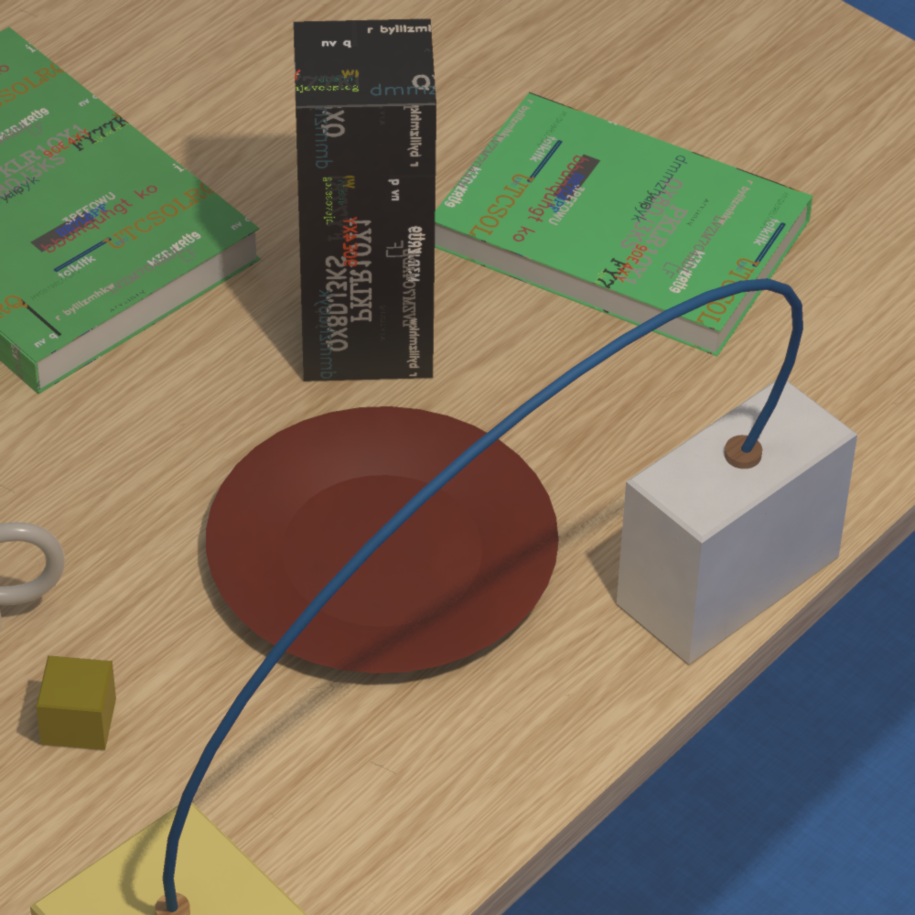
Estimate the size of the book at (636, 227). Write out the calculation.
Physical size: about 19.1 cm
Opposite edges: (470, 167), (770, 277)
Apparent size = sqrt((770 - 470)^2 + (277 - 167)^2) = 320 px
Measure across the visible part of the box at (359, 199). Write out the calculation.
Physical size: about 7.3 cm
Opposite edges: (298, 201), (435, 197)
Apparent size = sqrt((435 - 298)^2 + (201 - 197)^2) = 137 px
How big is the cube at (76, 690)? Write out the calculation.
Physical size: about 4.6 cm
Opposite edges: (72, 747), (79, 657)
Apparent size = sqrt((79 - 72)^2 + (747 - 657)^2) = 90 px
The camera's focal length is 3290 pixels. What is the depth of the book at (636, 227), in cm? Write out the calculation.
Distance = focal length * physical size / apparent size = 3290 * 19.1 / 320 = 196.4 cm
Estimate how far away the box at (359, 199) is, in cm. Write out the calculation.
Distance = focal length * physical size / apparent size = 3290 * 7.3 / 137 = 175.3 cm
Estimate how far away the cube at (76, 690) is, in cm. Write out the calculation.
Distance = focal length * physical size / apparent size = 3290 * 4.6 / 90 = 168.2 cm
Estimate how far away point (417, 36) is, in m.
1.751
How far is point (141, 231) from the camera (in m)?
1.909
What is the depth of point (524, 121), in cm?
198.5
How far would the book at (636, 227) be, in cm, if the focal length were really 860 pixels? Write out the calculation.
Distance = focal length * physical size / apparent size = 860 * 19.1 / 320 = 51.3 cm
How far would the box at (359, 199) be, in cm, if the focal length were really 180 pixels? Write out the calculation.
Distance = focal length * physical size / apparent size = 180 * 7.3 / 137 = 9.6 cm
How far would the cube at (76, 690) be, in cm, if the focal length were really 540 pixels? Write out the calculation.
Distance = focal length * physical size / apparent size = 540 * 4.6 / 90 = 27.6 cm
